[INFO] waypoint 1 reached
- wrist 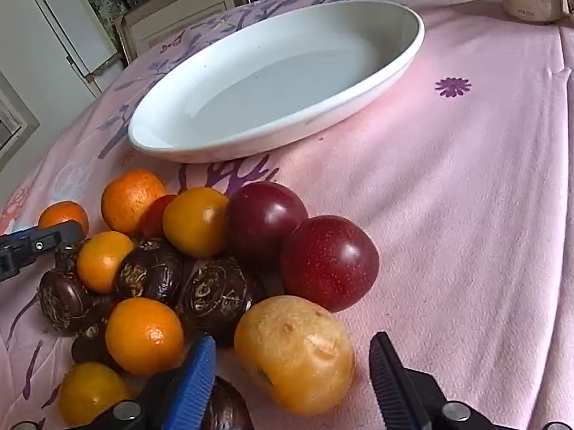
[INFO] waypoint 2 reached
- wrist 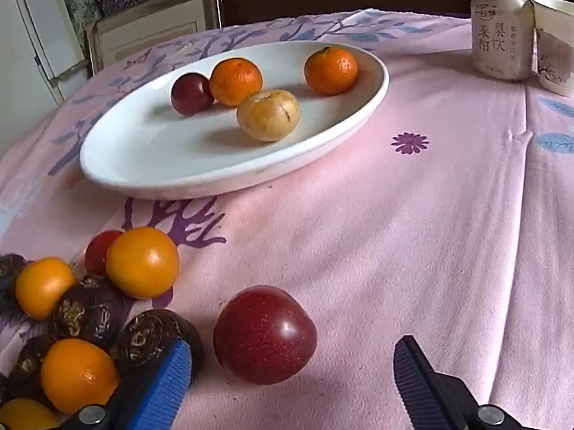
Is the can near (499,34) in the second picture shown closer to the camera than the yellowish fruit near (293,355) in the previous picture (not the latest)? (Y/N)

N

